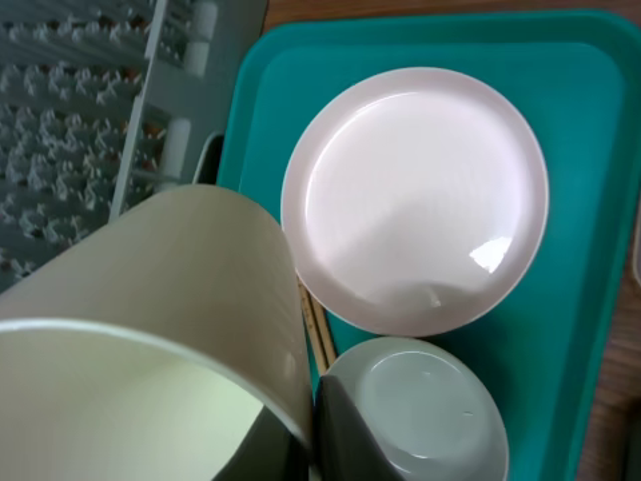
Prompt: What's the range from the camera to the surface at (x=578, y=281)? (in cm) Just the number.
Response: 26.8

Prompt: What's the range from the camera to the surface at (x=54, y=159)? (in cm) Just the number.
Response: 48.3

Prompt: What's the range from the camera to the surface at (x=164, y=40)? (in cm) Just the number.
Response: 31.3

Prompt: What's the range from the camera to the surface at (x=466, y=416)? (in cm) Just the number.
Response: 27.7

